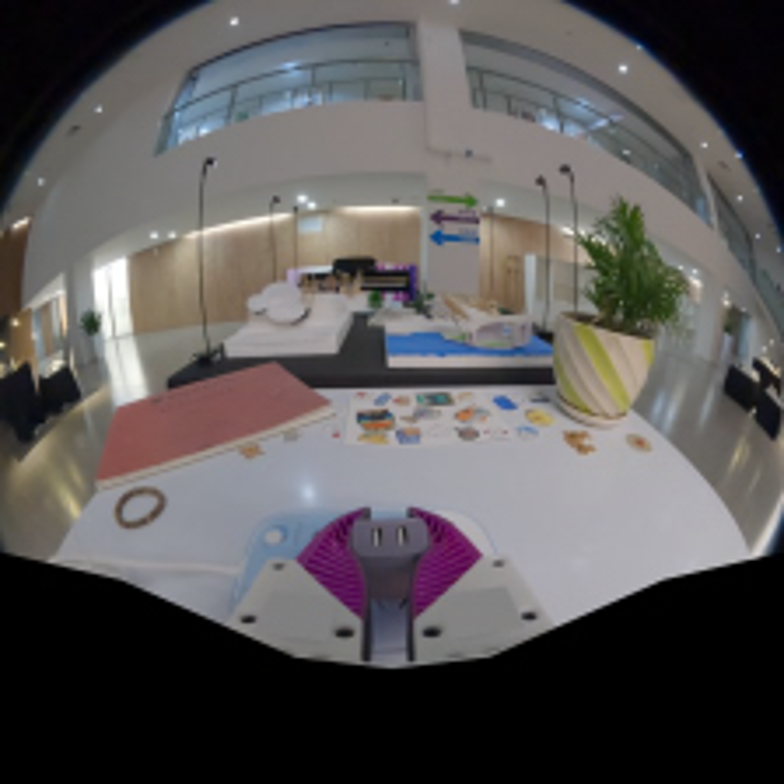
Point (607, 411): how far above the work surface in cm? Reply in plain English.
It's 3.7 cm up.
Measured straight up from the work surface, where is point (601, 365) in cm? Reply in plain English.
It's 10.6 cm up.
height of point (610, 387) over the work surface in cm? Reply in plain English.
It's 7.8 cm up.
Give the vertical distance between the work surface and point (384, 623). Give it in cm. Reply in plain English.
Its height is 2.9 cm.
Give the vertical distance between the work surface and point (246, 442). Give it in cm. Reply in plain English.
It's 0.0 cm up.
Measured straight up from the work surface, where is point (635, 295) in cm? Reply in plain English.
It's 21.3 cm up.
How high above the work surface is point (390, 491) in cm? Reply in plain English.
Its height is 0.0 cm.
